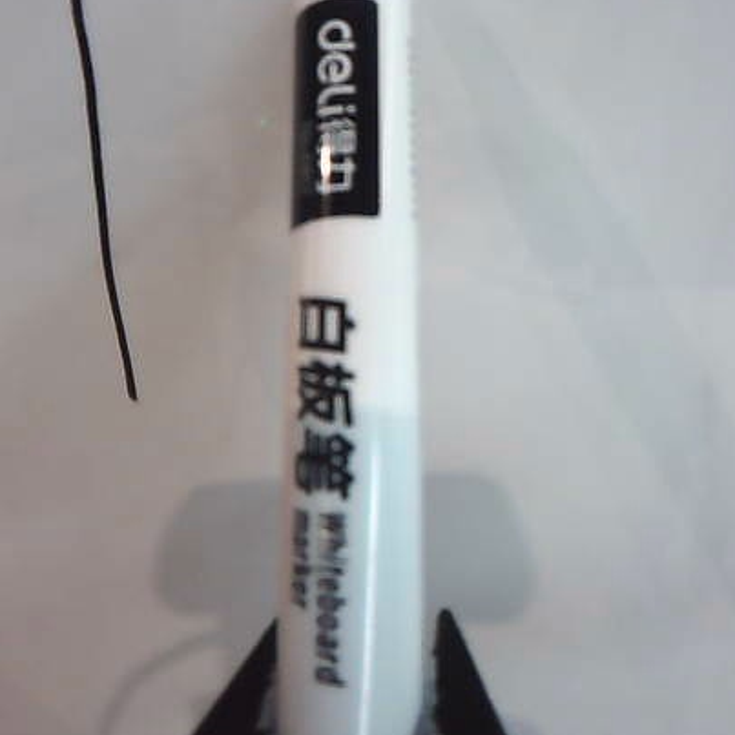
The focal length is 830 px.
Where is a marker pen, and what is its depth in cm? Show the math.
Location: (349, 331)
Opposite edges: (294, 310), (418, 310)
Span in the image = 418 - 294 = 124 px
Physical span ≈ 1.4 cm
Depth = focal length × physical span / span in the image = 830 × 1.4 / 124 = 9.4 cm
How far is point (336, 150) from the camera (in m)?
0.092
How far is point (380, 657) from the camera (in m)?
0.079
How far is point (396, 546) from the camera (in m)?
0.083
